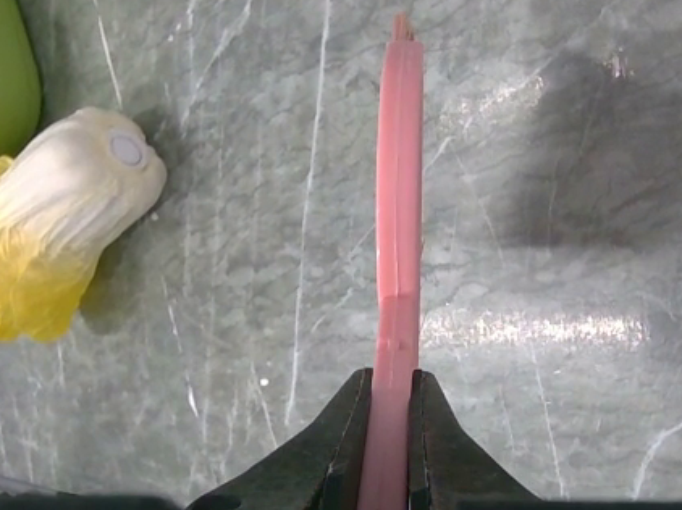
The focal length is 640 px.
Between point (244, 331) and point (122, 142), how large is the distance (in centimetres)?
14.1

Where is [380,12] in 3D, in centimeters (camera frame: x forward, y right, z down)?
(32.0, 2.0, -11.9)

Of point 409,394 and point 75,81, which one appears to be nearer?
point 409,394

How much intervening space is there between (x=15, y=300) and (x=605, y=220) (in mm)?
398

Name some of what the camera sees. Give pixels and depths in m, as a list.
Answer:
- grey marble table [665, 212]: 0.250 m
- pink brush [399, 212]: 0.147 m

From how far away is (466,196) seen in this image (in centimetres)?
30.8

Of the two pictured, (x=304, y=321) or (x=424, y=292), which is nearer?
(x=424, y=292)

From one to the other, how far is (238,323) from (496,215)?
0.208 metres

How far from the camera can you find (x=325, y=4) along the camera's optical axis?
0.341 meters

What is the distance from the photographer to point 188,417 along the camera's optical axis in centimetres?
49.9

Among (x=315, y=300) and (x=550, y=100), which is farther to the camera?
(x=315, y=300)

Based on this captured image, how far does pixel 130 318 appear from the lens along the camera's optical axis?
1.703ft

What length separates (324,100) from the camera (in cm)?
35.3

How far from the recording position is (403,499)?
0.075 m

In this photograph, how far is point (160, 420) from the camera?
20.59 inches

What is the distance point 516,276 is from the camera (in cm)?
29.8

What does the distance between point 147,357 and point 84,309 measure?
85 millimetres

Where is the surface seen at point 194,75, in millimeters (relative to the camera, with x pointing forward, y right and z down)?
(415, -89, -111)
